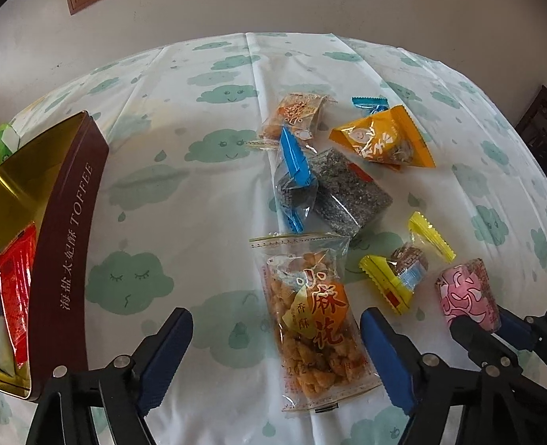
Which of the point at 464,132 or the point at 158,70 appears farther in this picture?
the point at 158,70

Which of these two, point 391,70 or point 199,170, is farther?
point 391,70

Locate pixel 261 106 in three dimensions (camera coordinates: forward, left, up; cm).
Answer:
(22.9, 1.2, 11.8)

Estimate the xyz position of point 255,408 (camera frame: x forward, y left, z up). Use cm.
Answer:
(10.2, 1.0, -9.8)

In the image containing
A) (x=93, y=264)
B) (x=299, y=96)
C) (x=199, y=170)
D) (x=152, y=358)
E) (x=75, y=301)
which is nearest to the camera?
(x=152, y=358)

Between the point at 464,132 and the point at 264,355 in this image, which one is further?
the point at 464,132

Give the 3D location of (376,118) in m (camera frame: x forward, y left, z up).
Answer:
(0.164, -0.078, 0.081)

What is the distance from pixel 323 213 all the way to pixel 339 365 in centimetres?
9.2

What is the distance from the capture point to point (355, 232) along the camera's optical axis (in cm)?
13.6

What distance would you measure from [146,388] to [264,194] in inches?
5.50

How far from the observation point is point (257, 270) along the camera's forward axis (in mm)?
143

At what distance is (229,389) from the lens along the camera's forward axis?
10.7 cm

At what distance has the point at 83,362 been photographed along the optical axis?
102mm

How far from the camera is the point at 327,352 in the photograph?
0.332 ft

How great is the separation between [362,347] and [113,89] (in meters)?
0.438

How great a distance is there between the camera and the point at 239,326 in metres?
0.126

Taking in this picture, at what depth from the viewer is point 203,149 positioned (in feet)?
0.641

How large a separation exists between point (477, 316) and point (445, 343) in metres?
0.032

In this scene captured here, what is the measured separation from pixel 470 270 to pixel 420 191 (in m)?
0.088

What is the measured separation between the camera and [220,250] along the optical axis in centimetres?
14.9

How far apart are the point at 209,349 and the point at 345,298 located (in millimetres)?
78

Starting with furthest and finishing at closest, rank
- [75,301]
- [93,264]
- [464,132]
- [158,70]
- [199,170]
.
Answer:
[158,70] > [464,132] > [199,170] > [93,264] > [75,301]

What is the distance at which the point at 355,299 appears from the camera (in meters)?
0.135
